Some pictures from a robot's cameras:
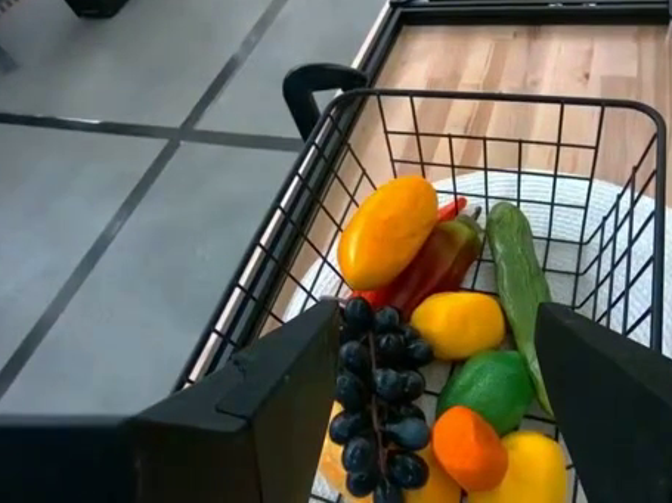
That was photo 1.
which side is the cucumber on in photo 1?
right

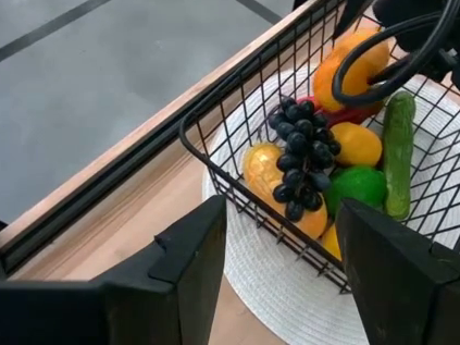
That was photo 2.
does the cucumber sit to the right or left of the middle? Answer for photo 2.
right

